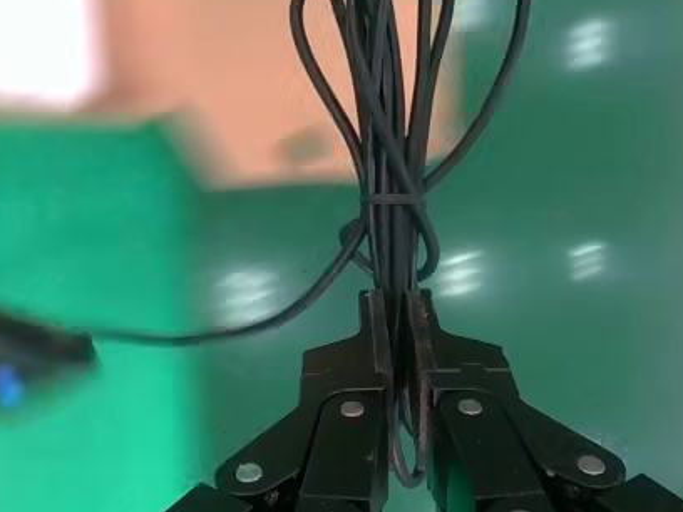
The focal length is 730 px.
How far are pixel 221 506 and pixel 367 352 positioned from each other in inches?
1.99

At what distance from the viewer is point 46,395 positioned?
41.6 centimetres

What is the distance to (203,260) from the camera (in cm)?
48.9

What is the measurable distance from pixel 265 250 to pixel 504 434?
1.410 ft

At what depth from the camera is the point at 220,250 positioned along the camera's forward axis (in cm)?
49.9

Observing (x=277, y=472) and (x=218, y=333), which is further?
(x=218, y=333)

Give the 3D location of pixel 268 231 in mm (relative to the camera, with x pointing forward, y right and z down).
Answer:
(528, -52, -17)

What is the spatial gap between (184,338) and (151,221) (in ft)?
0.263

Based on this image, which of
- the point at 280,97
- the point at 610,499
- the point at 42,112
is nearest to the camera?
the point at 610,499

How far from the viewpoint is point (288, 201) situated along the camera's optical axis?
539mm

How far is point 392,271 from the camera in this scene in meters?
0.149

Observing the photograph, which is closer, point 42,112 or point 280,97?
point 42,112

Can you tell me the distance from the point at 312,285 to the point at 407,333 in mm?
416

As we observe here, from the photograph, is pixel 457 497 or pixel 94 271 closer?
pixel 457 497

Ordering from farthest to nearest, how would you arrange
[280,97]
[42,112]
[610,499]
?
1. [280,97]
2. [42,112]
3. [610,499]

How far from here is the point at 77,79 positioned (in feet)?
1.391

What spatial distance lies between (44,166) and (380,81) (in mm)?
319

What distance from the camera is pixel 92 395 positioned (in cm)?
43.7

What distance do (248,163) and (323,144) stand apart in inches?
2.86

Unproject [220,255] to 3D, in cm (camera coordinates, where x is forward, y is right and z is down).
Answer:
(49.9, -8.2, 0.0)

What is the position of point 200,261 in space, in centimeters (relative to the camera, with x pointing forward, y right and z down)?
(48.8, -9.4, 0.5)

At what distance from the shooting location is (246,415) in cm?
52.3

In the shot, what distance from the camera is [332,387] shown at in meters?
0.125
